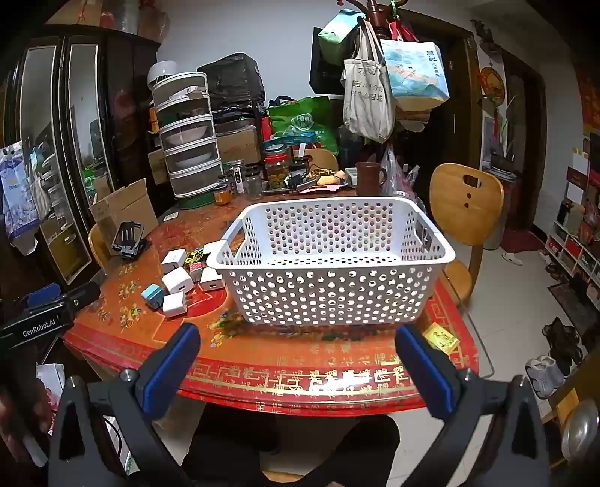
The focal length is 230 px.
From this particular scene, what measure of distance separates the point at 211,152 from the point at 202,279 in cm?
68.4

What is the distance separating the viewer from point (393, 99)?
73.9 cm

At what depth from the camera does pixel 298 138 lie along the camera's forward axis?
122.6cm

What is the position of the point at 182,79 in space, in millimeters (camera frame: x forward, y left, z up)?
(619, 444, 696)

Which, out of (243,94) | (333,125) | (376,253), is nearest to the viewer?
(376,253)

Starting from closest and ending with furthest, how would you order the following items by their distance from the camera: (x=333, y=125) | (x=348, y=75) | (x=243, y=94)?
(x=348, y=75) < (x=243, y=94) < (x=333, y=125)

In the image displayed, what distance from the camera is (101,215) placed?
550mm

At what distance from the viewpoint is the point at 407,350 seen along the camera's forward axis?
9.1 centimetres

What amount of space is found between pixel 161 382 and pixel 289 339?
268 mm

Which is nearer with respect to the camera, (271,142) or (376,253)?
(376,253)

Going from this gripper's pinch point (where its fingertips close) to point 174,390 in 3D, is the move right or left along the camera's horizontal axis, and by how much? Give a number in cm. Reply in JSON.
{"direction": "left", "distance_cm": 5.2}

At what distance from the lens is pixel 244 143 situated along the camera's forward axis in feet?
3.860

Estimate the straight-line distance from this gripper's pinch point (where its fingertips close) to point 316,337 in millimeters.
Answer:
205

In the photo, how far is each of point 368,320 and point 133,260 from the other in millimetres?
674

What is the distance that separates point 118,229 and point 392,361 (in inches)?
30.88

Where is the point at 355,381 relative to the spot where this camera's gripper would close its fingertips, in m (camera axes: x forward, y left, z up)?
(0.121, -0.073, -0.118)

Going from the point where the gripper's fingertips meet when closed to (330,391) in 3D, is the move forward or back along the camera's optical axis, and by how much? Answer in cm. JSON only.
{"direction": "forward", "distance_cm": 11.6}

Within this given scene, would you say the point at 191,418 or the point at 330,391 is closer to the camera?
the point at 330,391

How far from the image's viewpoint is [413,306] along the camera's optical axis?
0.871 feet

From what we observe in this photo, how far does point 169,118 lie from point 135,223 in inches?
19.11

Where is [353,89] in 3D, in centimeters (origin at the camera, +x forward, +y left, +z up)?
(80.9, -25.7, 74.9)

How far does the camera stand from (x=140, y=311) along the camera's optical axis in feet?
1.291

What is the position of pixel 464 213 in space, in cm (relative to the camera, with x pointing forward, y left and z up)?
(84.4, -77.5, 20.0)

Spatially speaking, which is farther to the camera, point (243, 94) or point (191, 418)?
point (243, 94)

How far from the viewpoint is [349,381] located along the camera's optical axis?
0.252 meters

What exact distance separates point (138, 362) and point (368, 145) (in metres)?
1.421

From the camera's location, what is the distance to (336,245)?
1.484 ft
